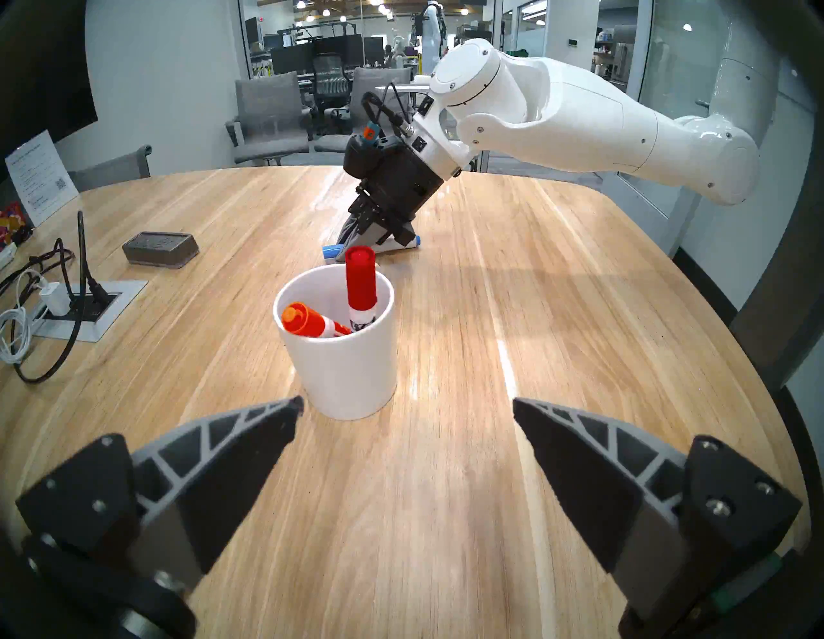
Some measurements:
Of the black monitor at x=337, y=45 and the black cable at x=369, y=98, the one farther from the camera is the black monitor.
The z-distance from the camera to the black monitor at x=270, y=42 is 372.3 cm.
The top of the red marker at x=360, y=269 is 14.0 cm above the work surface.
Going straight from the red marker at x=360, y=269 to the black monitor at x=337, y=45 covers 454.5 cm.
